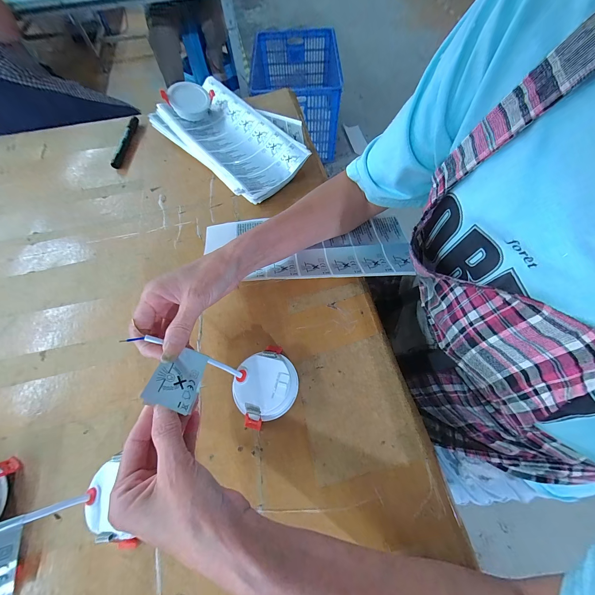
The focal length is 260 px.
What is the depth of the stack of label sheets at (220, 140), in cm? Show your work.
Endpoints: (159, 103), (272, 196)
True size ~ 26.1 cm
Apparent size = sqrt((272 - 159)**2 + (196 - 103)**2) = 146 px
Distance = focal length * true size / apparent size = 260 * 26.1 / 146 = 46.5 cm
